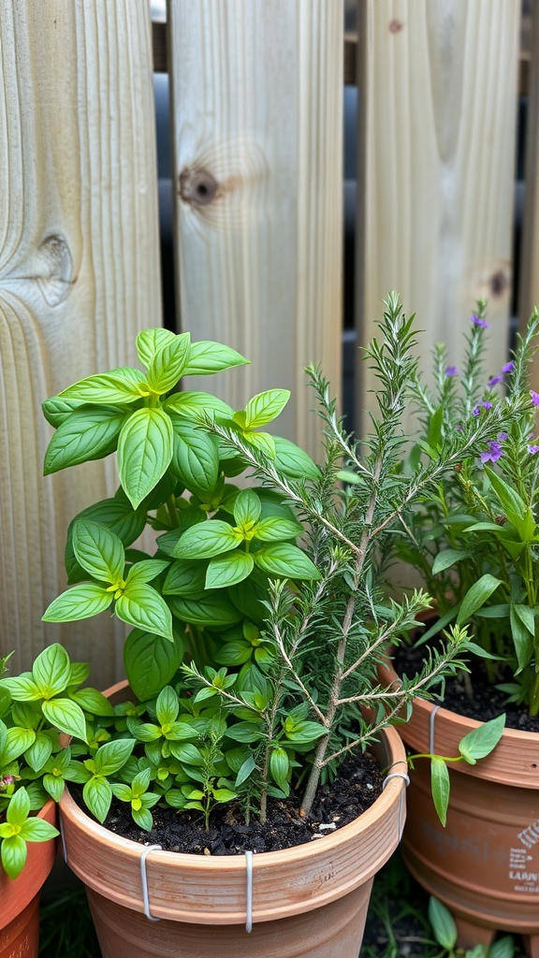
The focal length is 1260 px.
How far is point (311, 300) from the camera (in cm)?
127.6
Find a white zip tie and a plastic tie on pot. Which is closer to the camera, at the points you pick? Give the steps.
White zip tie: at (248, 892), depth ≈ 91.5 cm
Plastic tie on pot: at (400, 799), depth ≈ 101.2 cm
Comparison: 91.5 < 101.2
Closer: white zip tie
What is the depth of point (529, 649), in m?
1.07
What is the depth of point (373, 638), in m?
0.97
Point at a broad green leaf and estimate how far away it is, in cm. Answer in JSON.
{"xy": [144, 452], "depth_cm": 92.8}
